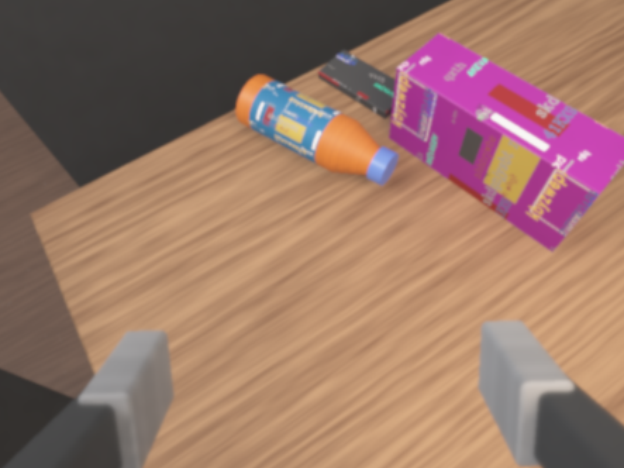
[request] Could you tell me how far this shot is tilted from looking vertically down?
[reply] about 27°
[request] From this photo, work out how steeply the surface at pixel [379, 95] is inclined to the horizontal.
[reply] about 0°
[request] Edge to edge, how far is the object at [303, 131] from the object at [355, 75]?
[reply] about 4.0 centimetres
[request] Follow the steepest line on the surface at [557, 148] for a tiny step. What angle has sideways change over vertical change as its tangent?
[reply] about 90°
